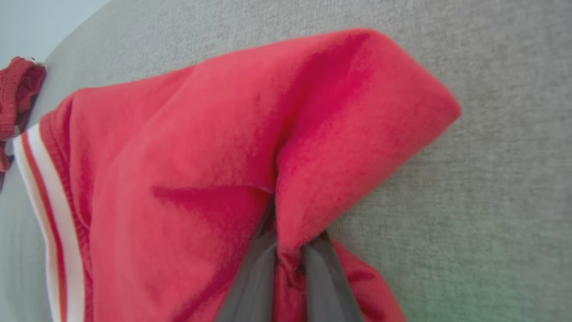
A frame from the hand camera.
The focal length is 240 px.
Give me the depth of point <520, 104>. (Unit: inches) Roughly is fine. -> ~3 in
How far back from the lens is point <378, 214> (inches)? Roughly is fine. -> ~3 in
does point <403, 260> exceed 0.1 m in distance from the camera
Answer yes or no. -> no
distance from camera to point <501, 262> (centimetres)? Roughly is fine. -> ~6 cm
